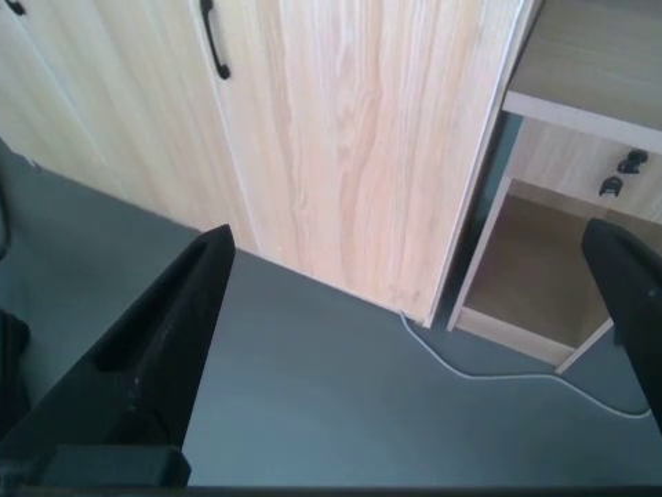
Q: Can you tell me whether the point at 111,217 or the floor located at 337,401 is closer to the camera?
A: the floor located at 337,401
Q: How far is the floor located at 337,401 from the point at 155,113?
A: 70.5 centimeters
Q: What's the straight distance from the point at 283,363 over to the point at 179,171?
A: 49.1 centimeters
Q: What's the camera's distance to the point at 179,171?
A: 100.4 centimeters
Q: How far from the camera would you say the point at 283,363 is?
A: 107.3 centimeters
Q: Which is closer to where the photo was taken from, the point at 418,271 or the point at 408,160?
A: the point at 408,160
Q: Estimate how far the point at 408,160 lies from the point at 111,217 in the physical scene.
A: 102.8 centimeters
